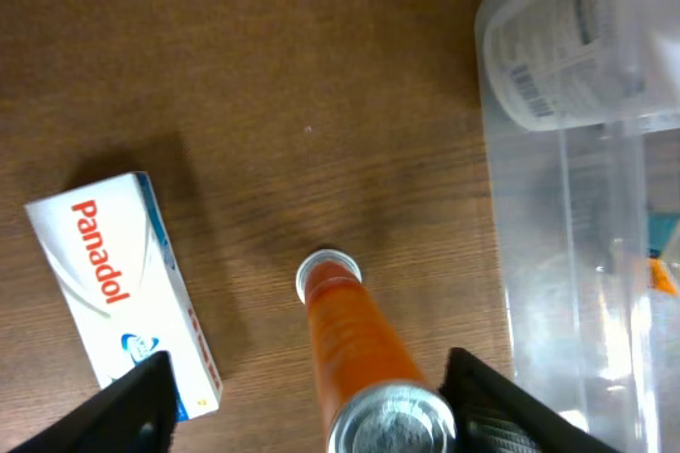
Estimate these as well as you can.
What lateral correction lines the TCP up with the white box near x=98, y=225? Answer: 9.7 centimetres left
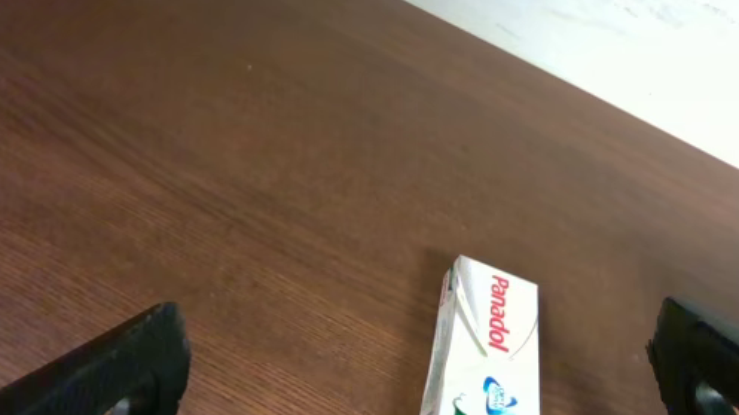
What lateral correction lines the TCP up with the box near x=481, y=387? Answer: 2.6 centimetres right
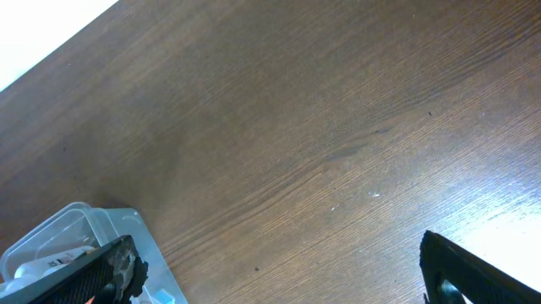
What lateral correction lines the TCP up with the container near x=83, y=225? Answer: 22.4 centimetres left
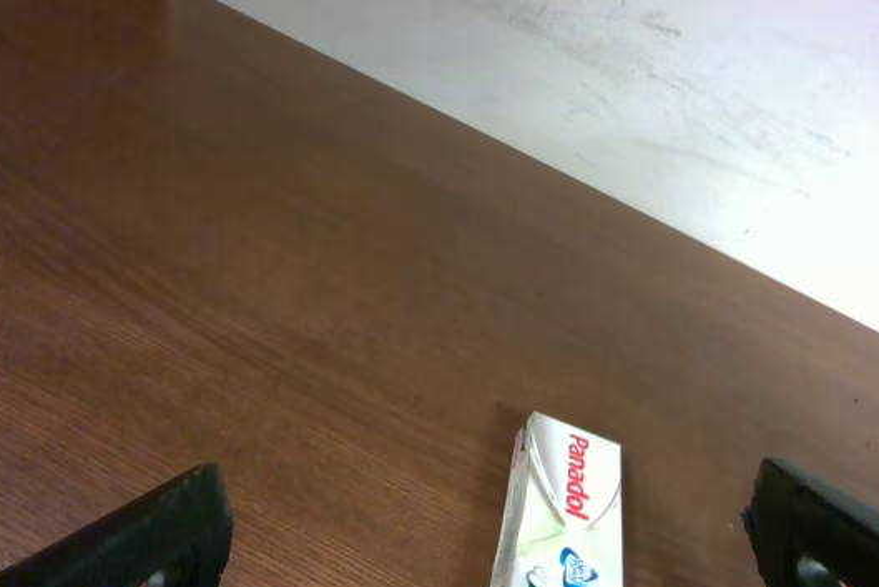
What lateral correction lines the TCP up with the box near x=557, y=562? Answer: 2.6 centimetres right
